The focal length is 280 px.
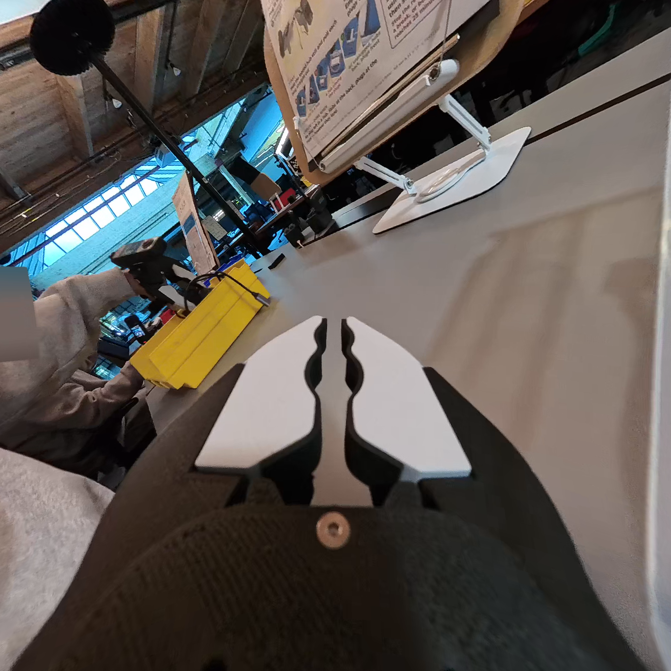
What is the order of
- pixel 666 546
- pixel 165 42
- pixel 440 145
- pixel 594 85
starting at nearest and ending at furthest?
pixel 666 546
pixel 594 85
pixel 440 145
pixel 165 42

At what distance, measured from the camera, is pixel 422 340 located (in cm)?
23.9

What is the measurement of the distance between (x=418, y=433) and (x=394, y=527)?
2.7cm

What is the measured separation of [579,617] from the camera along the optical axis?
0.04 meters

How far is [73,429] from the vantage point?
0.95 meters

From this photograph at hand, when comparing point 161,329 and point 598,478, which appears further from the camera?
point 161,329

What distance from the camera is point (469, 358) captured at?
0.644 feet

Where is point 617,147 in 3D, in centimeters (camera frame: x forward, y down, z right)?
(25.4, -17.0, 25.4)

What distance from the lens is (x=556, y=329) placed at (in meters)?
0.17

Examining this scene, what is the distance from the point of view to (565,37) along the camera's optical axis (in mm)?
1451

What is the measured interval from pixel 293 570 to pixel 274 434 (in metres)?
0.03

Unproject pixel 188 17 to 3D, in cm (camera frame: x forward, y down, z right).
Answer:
(426.8, -482.4, -222.3)

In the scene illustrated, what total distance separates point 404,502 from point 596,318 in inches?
6.91

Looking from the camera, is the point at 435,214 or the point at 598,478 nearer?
the point at 598,478

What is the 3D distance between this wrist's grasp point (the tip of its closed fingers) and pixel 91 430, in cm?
123.2

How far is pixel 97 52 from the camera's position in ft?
4.55

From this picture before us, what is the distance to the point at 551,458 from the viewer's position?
13.0 centimetres

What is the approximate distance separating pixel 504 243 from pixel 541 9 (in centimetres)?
170.3

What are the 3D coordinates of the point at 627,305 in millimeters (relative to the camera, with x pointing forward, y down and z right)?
(156, -17, 162)

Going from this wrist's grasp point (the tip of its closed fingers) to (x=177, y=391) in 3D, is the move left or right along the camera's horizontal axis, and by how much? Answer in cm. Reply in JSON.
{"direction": "left", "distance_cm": 34.2}

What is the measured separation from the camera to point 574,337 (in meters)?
0.16

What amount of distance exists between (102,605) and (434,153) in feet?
8.51

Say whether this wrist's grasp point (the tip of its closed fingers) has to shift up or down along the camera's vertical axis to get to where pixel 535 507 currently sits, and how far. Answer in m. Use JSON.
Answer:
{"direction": "down", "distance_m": 0.043}

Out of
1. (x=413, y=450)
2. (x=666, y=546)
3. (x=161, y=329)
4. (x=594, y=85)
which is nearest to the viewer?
(x=413, y=450)

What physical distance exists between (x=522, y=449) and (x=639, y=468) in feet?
0.13

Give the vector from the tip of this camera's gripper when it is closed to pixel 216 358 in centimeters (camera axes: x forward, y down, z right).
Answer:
(41.9, 5.2, -23.9)

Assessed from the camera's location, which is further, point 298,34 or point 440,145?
point 440,145
